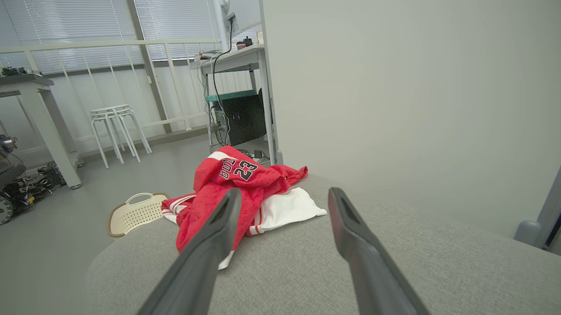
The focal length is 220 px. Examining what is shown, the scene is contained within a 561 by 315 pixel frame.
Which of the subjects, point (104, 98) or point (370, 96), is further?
point (104, 98)

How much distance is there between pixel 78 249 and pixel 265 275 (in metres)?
1.29

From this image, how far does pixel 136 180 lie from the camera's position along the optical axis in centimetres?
168.2

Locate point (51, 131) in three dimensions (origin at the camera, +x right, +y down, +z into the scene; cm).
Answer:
(-185.0, -20.4, 167.8)

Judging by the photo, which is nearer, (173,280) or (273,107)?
(173,280)

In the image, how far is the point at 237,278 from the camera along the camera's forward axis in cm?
26.1

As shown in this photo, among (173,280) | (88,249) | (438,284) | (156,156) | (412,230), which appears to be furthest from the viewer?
(156,156)

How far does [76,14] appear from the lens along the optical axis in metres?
1.88

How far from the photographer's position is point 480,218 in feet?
1.83

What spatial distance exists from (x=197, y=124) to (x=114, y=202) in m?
1.42

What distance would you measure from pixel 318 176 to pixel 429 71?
15.78 inches

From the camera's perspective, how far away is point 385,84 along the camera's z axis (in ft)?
2.13

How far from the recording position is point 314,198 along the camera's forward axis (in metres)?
0.43

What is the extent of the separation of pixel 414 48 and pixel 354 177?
0.47m

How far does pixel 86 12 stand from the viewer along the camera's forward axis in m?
1.91

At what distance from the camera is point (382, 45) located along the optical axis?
2.034 ft

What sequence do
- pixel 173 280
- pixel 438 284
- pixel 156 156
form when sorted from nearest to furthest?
pixel 173 280 → pixel 438 284 → pixel 156 156

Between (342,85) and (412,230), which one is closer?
(412,230)

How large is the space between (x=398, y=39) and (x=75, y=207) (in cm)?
209.5

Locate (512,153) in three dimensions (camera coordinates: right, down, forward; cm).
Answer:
(53.5, -0.6, 47.4)

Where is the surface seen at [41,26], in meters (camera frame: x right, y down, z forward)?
(-2.117, -1.158, 1.780)

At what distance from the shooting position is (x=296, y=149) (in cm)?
104.9

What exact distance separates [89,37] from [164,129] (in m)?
1.08
